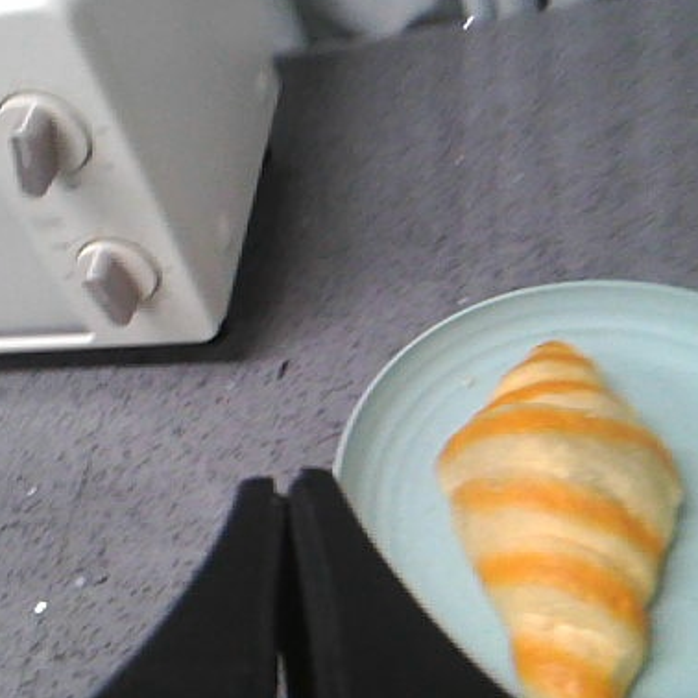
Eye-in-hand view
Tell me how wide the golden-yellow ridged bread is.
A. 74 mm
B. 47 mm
A.
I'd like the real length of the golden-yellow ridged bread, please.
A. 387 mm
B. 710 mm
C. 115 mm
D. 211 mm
C.
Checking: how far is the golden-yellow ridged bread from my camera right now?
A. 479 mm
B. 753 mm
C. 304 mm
C.
